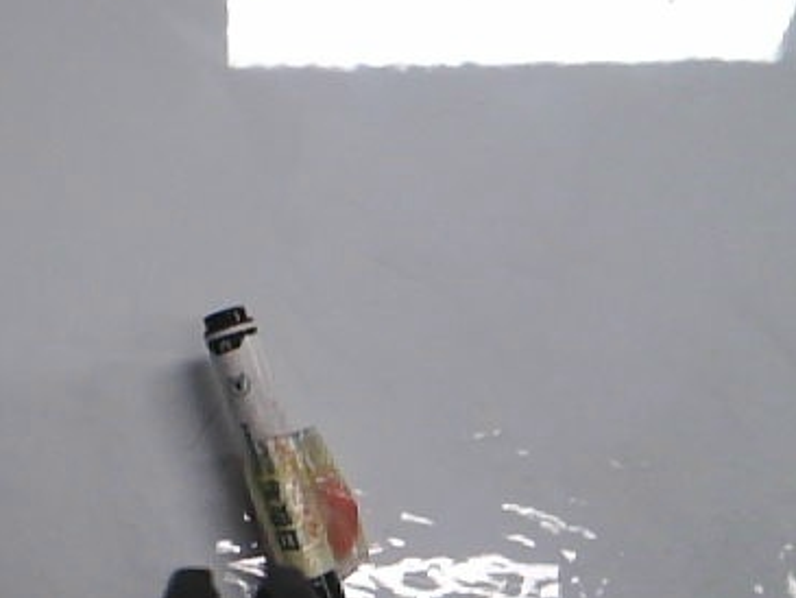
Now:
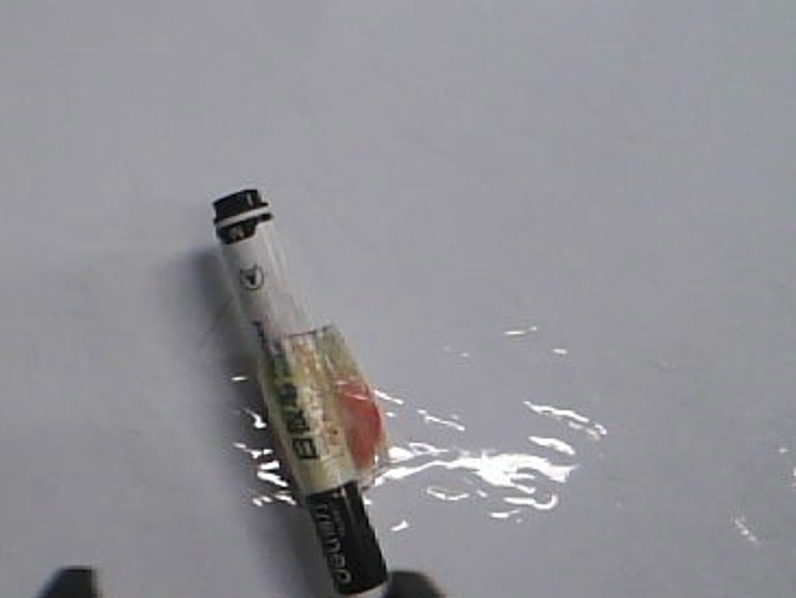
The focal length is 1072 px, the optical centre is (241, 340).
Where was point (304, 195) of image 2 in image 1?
[286, 310]
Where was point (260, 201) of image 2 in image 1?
[246, 317]
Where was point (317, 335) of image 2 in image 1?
[299, 436]
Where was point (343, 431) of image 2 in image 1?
[323, 524]
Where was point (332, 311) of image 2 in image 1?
[313, 414]
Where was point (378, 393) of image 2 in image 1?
[356, 491]
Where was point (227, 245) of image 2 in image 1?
[217, 356]
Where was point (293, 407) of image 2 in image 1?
[277, 502]
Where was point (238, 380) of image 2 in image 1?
[227, 478]
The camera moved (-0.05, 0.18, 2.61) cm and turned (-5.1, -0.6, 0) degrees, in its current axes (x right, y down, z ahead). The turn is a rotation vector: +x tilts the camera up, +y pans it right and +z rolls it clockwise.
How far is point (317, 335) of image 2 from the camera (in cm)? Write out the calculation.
Match in image 1: (299, 436)
Lens distortion: small
Without the rotation = (299, 436) rotated by (5.1, 0.6, 0) degrees = (310, 340)
Parallax in x = 310 - 317 = -7 px, too small to triangulate
Depth ≈ 28.1 cm
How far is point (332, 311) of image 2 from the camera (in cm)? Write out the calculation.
Match in image 1: (313, 414)
Lens distortion: small
Without the rotation = (313, 414) rotated by (5.1, 0.6, 0) degrees = (324, 318)
Parallax in x = 324 - 332 = -8 px, too small to triangulate
Depth ≈ 30.1 cm
